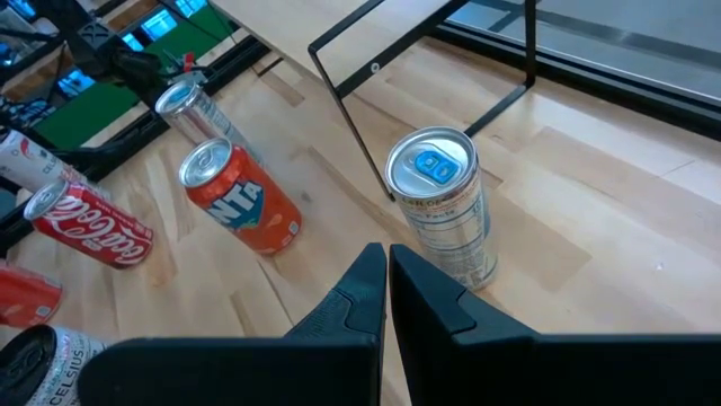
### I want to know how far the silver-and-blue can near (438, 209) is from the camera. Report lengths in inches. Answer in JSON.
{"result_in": 7.8}

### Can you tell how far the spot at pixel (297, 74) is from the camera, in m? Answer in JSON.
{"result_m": 0.595}

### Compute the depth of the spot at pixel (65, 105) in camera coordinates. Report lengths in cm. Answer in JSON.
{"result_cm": 138.8}

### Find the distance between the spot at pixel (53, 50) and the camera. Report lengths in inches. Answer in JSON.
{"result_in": 52.6}

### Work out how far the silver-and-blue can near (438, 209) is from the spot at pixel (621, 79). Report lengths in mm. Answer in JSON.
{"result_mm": 264}

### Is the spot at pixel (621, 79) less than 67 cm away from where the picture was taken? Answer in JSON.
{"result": true}

